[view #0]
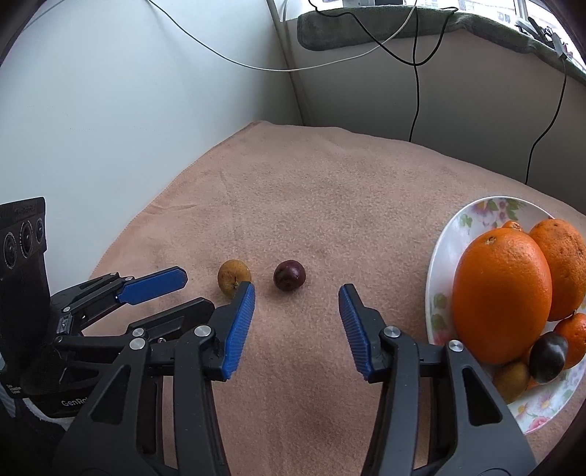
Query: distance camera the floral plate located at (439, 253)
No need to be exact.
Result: around 12 centimeters
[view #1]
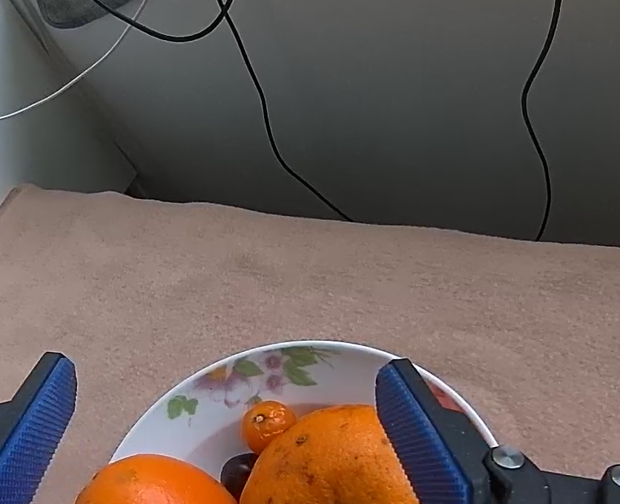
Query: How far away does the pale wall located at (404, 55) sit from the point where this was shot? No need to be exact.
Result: around 30 centimeters
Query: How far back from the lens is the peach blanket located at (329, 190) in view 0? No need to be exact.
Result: around 22 centimeters
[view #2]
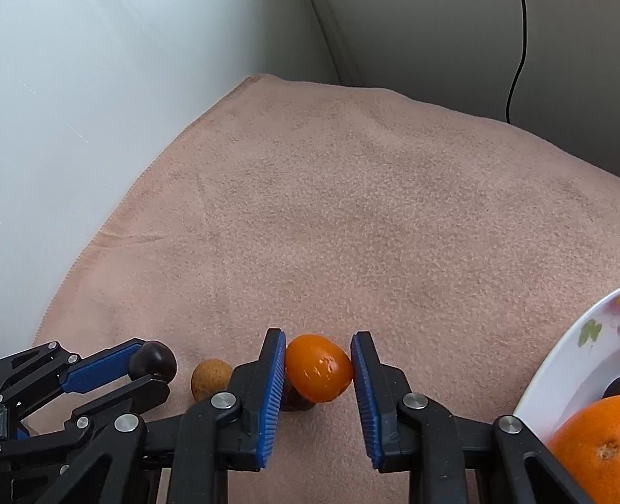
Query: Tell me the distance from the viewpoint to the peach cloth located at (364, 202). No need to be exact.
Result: around 19 centimeters
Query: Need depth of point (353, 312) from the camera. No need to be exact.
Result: around 16 centimeters
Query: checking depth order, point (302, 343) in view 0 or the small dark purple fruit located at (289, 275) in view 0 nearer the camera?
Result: point (302, 343) in view 0
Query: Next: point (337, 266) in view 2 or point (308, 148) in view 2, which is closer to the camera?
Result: point (337, 266) in view 2
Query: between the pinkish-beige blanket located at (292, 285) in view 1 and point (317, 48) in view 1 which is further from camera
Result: point (317, 48) in view 1
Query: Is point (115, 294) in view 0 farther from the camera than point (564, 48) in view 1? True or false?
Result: false
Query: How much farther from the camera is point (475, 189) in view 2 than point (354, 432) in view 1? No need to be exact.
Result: 3 centimeters
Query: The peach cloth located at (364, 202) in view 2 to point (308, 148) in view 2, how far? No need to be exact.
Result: around 7 centimeters
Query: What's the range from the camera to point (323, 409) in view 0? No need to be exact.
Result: around 10 centimeters
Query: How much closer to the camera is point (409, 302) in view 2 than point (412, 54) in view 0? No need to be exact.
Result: 8 centimeters
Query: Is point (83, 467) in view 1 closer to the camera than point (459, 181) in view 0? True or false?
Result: false
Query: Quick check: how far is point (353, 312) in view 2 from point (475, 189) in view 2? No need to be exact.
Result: around 10 centimeters
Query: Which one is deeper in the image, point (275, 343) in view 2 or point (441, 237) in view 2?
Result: point (441, 237) in view 2
